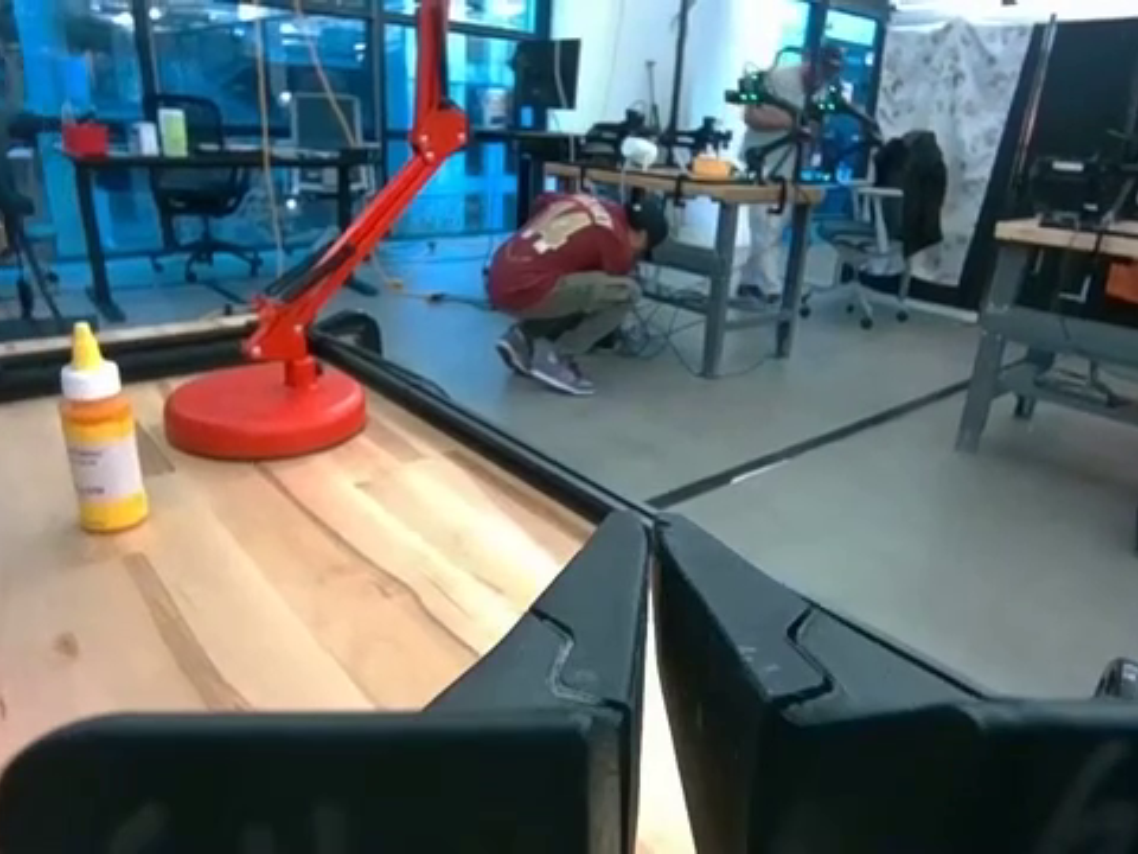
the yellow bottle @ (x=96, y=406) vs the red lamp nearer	the yellow bottle
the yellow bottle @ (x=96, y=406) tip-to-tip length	120 mm
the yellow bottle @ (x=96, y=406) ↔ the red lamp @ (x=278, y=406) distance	160 mm
